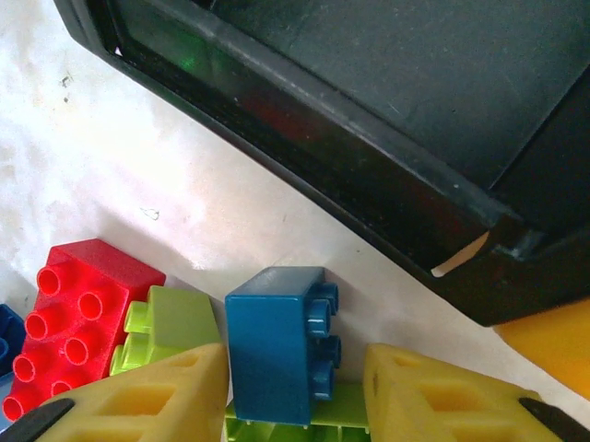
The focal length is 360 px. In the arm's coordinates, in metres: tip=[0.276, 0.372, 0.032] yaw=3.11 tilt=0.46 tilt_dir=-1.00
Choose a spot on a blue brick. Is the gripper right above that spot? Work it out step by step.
Blue brick: pixel (277, 345)
Spot straight below the gripper: (297, 361)
Offset right in the picture ≈ -0.003 m
Offset up in the picture ≈ 0.008 m
Picture right, in the arm's axes = (cos(yaw), sin(yaw)) = (cos(3.11), sin(3.11)) = (-1.000, 0.032)
Picture up, in the arm's axes = (-sin(yaw), cos(yaw)) = (-0.032, -1.000)
Move = offset right · picture right + offset up · picture up = -0.003 · (-1.000, 0.032) + 0.008 · (-0.032, -1.000) = (0.003, -0.008) m
New position = tip + move = (0.276, 0.372) + (0.003, -0.008) = (0.279, 0.364) m
Length of the move = √(0.003² + (-0.008)²) = 0.009 m
Lined up (within 0.02 m)? 0.009 < 0.02, so yes
